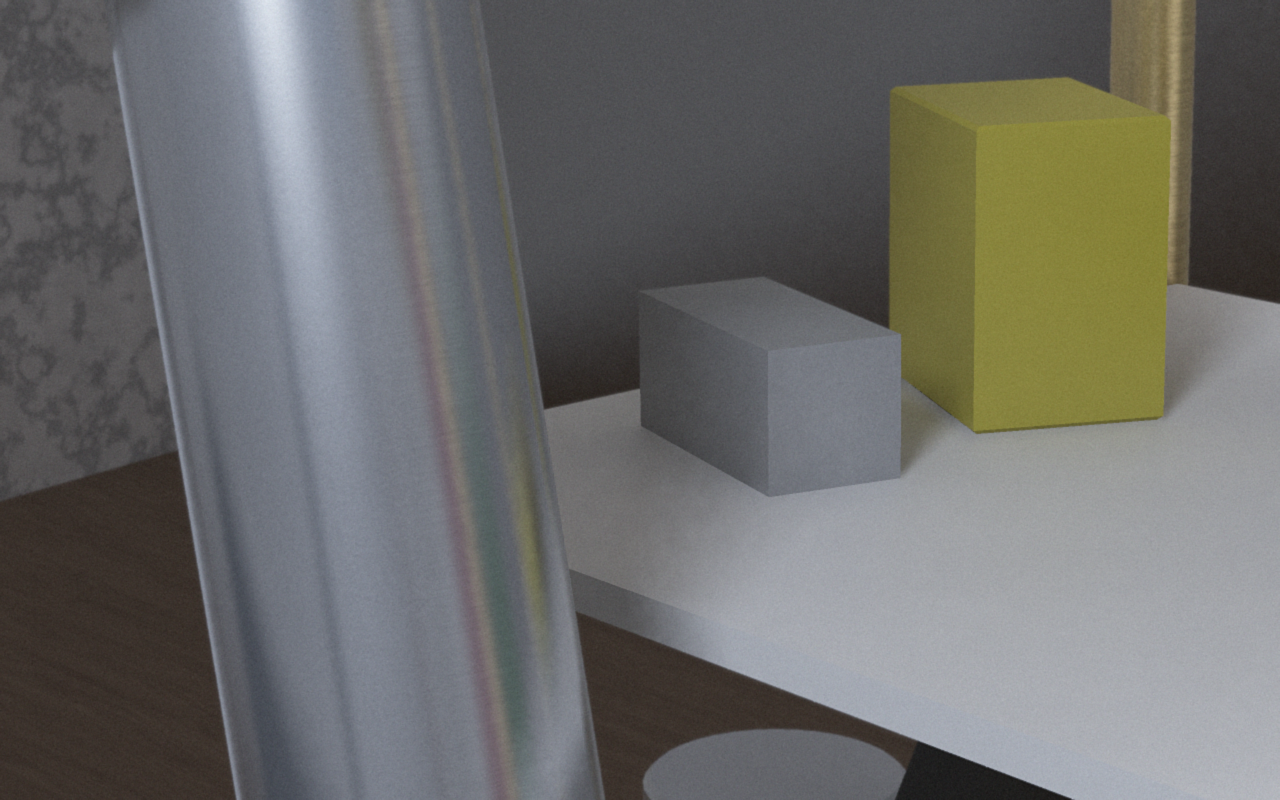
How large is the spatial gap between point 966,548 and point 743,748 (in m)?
0.349

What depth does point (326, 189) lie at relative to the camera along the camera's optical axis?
39.1cm

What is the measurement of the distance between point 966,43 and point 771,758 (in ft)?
10.523

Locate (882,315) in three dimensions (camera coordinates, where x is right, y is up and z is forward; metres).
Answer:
(0.327, 0.114, 4.155)

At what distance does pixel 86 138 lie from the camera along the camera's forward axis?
15.059 ft

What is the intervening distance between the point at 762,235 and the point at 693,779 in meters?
3.448

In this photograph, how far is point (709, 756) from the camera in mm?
846

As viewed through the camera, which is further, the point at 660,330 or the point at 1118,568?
the point at 660,330

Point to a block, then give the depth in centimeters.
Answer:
(1029, 252), 57.3 centimeters

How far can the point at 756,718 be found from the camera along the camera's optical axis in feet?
11.885

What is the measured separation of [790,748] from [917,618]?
14.95 inches

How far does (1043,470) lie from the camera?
556mm

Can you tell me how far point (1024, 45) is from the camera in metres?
3.923

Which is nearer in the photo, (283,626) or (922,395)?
(283,626)

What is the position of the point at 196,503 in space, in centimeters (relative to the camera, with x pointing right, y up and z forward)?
(-5.9, -1.4, 40.8)

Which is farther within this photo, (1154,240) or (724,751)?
(724,751)

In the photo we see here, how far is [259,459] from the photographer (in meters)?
0.396

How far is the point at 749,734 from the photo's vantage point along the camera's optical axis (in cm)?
86.2
